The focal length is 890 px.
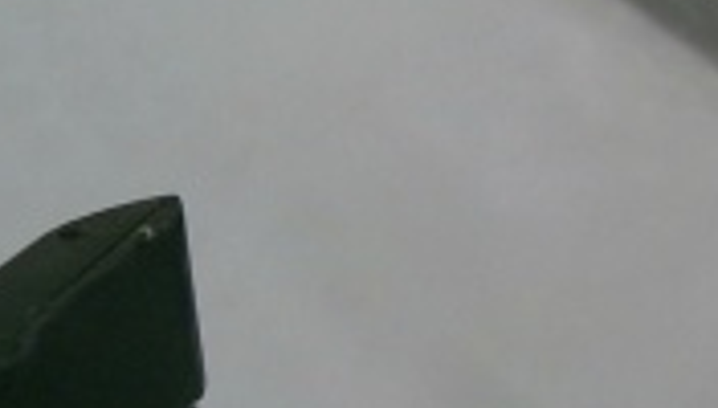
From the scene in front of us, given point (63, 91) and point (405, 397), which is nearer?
point (405, 397)

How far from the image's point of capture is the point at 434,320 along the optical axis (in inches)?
7.81

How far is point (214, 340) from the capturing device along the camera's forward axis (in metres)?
0.205

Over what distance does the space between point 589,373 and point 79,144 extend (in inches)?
5.34

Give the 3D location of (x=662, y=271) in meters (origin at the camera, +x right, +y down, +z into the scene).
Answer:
(0.069, 0.016, 0.195)

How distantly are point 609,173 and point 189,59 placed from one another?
11.3cm

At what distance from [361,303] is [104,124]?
0.083 meters

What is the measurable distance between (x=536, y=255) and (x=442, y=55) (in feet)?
0.205

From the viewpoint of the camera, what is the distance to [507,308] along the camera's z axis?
197mm

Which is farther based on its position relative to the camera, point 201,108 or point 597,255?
point 201,108

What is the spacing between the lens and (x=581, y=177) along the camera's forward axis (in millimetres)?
209

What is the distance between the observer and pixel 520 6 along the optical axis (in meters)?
0.237

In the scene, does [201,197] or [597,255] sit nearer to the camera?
[597,255]

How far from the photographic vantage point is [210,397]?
19.9cm

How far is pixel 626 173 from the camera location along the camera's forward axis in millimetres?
208

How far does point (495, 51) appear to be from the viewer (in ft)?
0.758

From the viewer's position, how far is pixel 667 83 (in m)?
0.218

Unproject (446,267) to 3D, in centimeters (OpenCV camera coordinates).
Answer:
(2.1, 1.4, 20.4)

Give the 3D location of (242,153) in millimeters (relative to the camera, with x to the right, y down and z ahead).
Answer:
(-27, -13, 227)

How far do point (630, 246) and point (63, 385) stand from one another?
0.494 feet

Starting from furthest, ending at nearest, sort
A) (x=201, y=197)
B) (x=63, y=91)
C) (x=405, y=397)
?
(x=63, y=91)
(x=201, y=197)
(x=405, y=397)

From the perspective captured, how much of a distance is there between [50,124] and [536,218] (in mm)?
123

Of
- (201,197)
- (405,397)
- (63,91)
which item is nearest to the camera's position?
(405,397)
